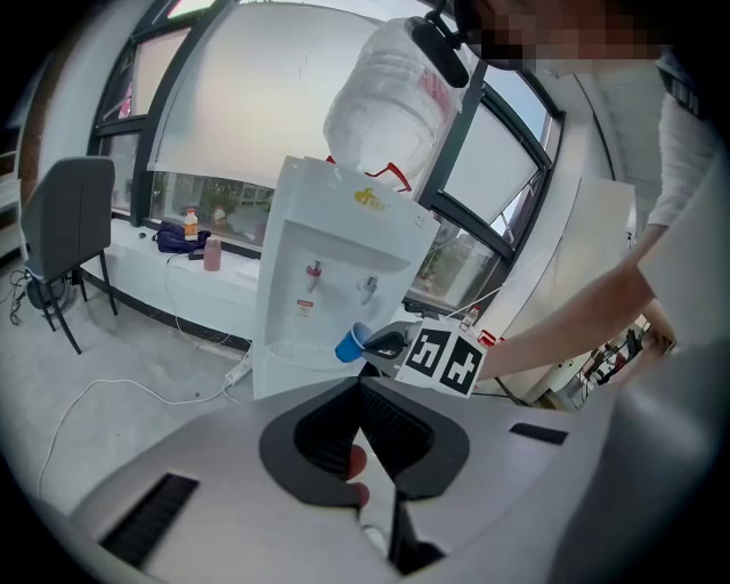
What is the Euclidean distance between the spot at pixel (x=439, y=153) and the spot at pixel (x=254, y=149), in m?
About 0.930 metres apart.
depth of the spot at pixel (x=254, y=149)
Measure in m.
The spot at pixel (x=254, y=149) sits about 0.626 metres away.
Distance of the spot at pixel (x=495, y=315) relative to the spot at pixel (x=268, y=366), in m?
That's roughly 1.482 metres.
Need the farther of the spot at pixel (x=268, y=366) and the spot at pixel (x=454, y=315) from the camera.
My answer is the spot at pixel (x=454, y=315).
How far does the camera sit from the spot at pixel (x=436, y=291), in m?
Looks like 1.303 metres.
